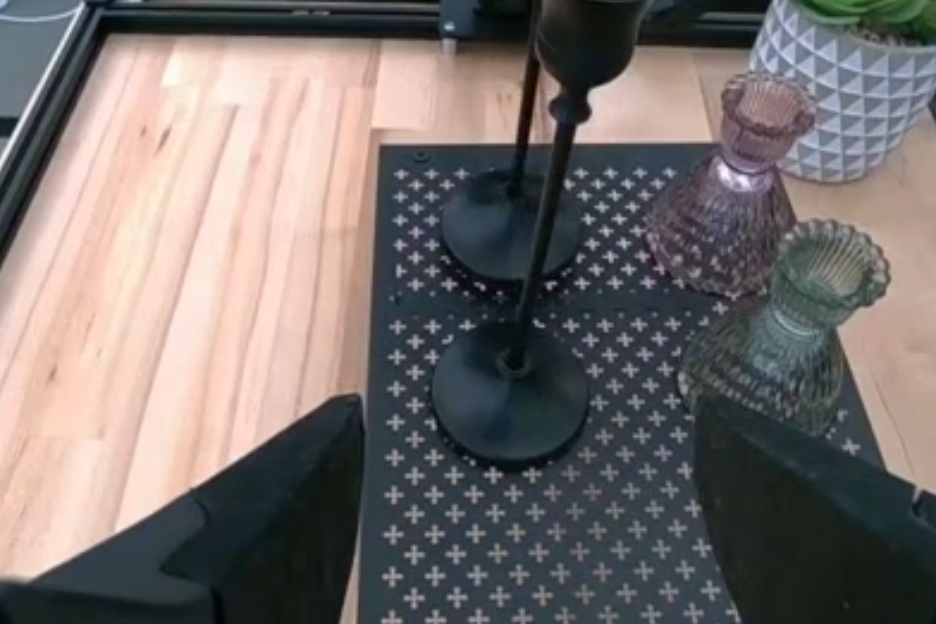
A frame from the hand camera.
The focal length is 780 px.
> How far the fingers are from the black holder at <509, 376>?
About 220 mm straight-line.
